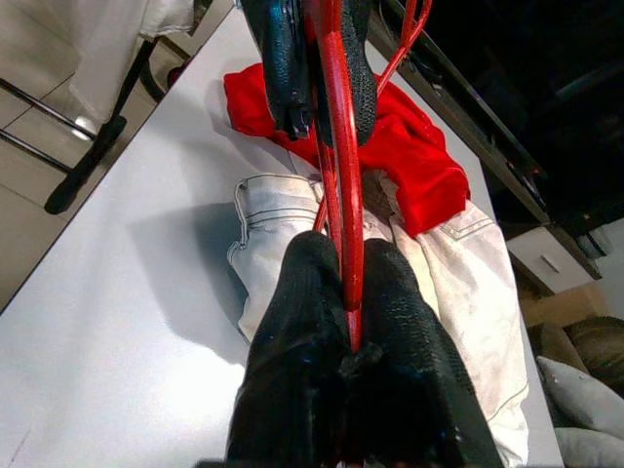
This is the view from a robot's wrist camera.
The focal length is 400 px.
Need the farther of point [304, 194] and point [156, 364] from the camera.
point [304, 194]
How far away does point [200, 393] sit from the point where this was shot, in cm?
approx. 25.8 cm
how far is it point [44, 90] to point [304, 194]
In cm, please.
approx. 108.2 cm
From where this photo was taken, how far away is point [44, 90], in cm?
approx. 104.4 cm
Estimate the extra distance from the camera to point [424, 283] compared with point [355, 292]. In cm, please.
approx. 28.3 cm
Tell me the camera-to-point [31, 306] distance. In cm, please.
approx. 21.7 cm
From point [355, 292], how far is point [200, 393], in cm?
approx. 22.7 cm
